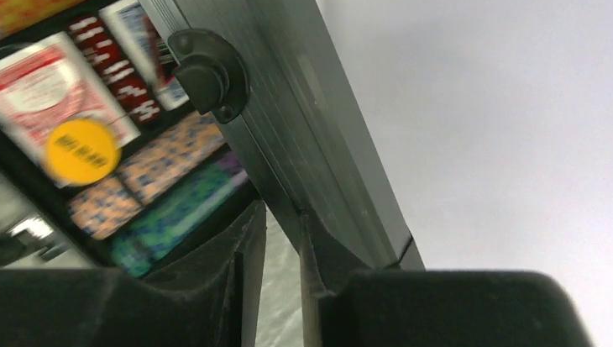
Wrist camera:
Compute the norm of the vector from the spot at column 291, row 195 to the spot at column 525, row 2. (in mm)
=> ~284 mm.
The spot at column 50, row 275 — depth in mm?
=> ~33 mm.
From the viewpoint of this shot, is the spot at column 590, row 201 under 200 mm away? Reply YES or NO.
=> NO.
